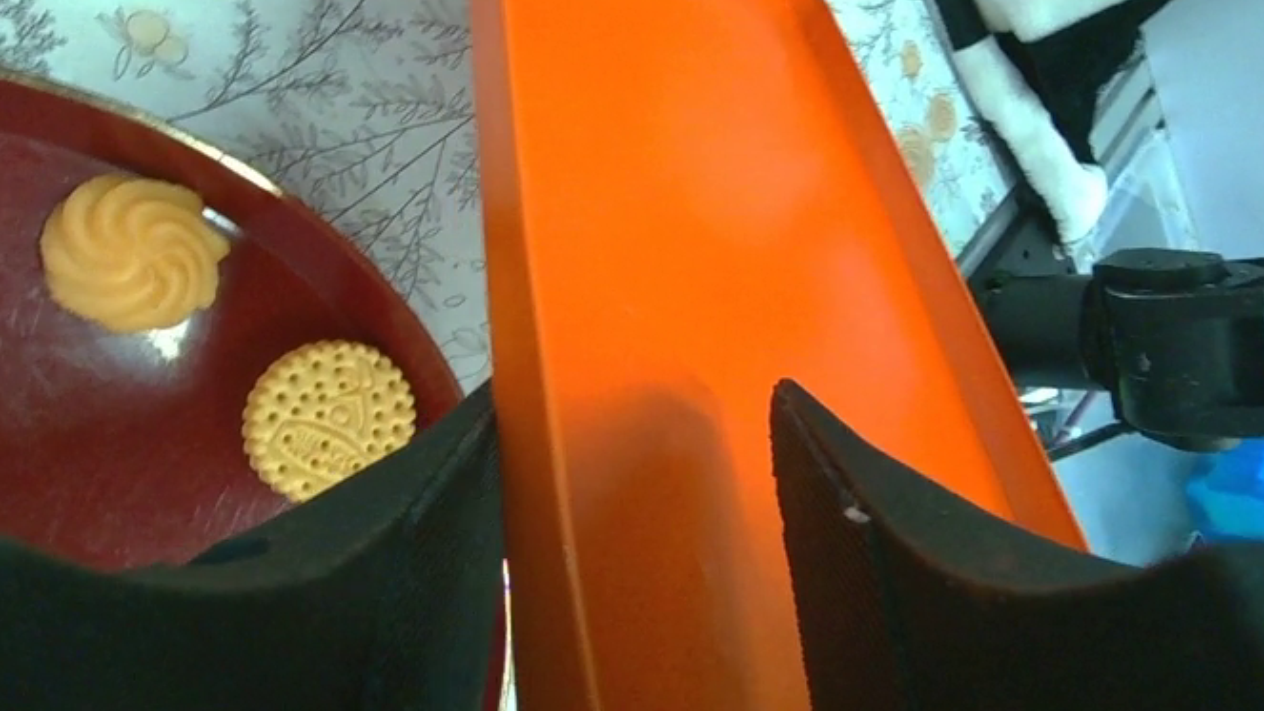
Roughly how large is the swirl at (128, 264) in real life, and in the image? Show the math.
Real size: about 4.0 cm
Opposite edges: (110, 328), (153, 179)
Apparent size = sqrt((153 - 110)^2 + (328 - 179)^2) = 155 px
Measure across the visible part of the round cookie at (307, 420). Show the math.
Real size: about 4.7 cm
Opposite edges: (248, 454), (399, 370)
Apparent size = sqrt((399 - 248)^2 + (454 - 370)^2) = 173 px
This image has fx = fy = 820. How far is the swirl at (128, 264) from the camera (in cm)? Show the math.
Distance from the camera = focal length * real size / apparent size = 820 * 4.0 / 155 = 21.2 cm
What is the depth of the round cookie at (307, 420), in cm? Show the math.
Distance from the camera = focal length * real size / apparent size = 820 * 4.7 / 173 = 22.3 cm
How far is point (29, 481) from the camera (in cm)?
20.1
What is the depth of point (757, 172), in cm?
23.3
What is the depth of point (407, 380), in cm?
25.2
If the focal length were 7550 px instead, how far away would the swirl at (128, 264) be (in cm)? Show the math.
Distance from the camera = focal length * real size / apparent size = 7550 * 4.0 / 155 = 194.8 cm
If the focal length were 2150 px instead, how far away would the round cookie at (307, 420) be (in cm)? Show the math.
Distance from the camera = focal length * real size / apparent size = 2150 * 4.7 / 173 = 58.4 cm
